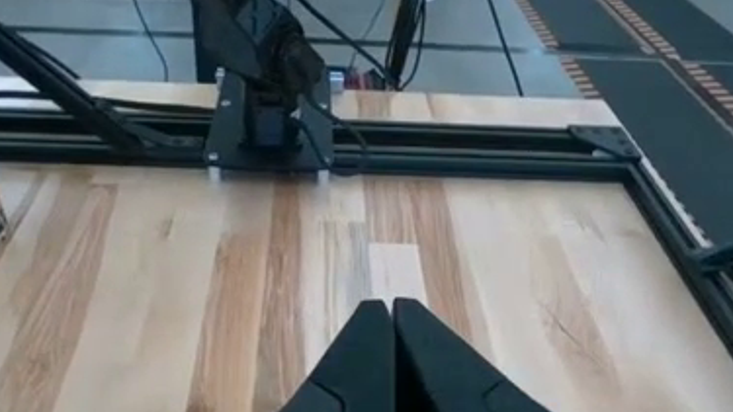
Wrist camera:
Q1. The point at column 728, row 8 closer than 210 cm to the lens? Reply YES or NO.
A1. NO

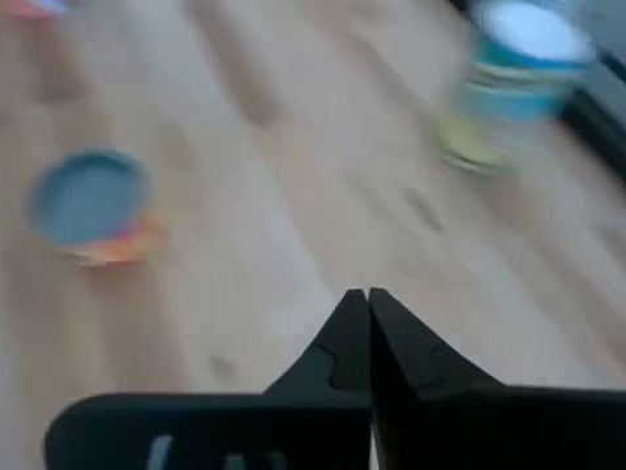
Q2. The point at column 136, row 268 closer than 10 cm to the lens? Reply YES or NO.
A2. NO

